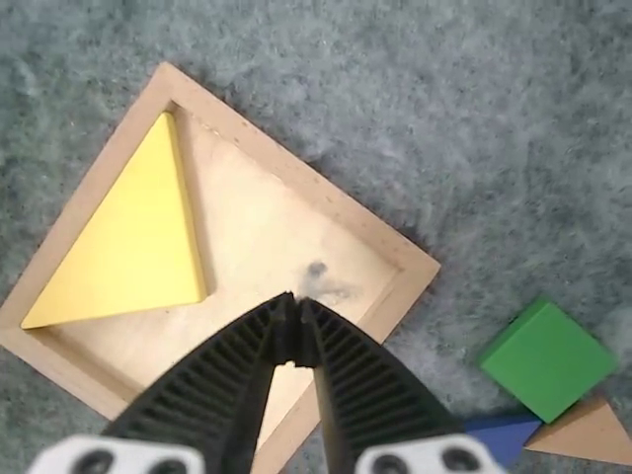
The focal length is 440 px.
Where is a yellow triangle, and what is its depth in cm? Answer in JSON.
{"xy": [133, 252], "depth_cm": 16.9}
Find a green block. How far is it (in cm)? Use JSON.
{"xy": [545, 360], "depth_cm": 16.8}
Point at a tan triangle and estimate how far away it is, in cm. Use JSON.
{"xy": [588, 434], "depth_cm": 17.0}
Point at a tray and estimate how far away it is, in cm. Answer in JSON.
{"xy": [326, 207], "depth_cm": 17.0}
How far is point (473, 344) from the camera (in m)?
0.177
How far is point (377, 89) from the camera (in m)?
0.170
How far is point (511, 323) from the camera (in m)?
0.175
